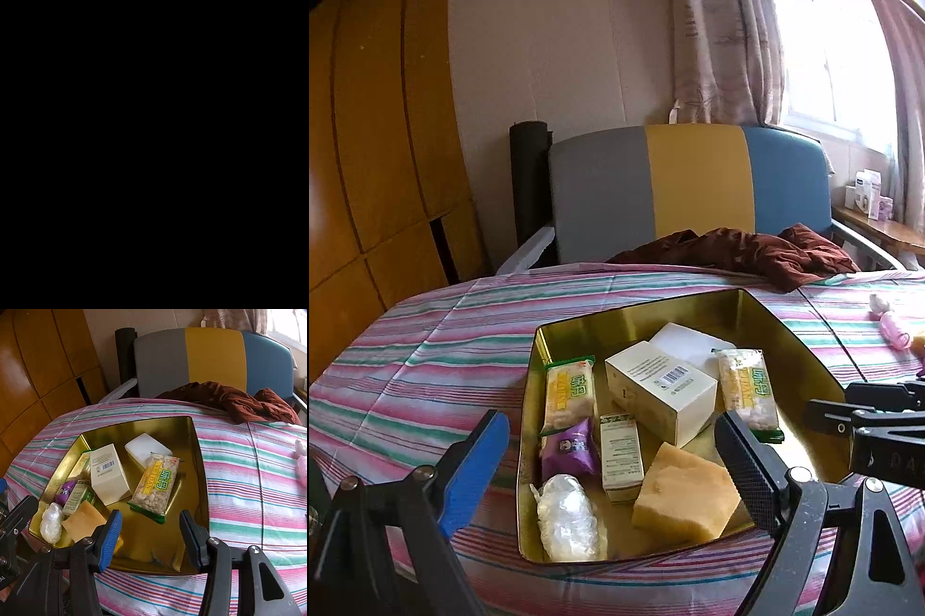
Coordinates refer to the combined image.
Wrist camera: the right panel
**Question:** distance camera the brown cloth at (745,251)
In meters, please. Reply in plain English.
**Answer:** The range from the camera to the brown cloth at (745,251) is 0.509 meters.

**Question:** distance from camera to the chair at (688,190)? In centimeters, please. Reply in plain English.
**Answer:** Measured from the camera, the chair at (688,190) is 96.8 centimeters away.

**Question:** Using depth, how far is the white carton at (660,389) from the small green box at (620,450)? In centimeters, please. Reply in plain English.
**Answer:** A string stretched from the white carton at (660,389) to the small green box at (620,450) would measure 6.1 centimeters.

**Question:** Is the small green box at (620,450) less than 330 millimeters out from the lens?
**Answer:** yes

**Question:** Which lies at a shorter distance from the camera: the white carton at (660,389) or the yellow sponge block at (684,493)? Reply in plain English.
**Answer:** In the comparison between the white carton at (660,389) and the yellow sponge block at (684,493), the closer to the camera is the yellow sponge block.

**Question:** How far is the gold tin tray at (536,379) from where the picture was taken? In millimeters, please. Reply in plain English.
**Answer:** Looking through the camera, the gold tin tray at (536,379) is about 296 millimeters away.

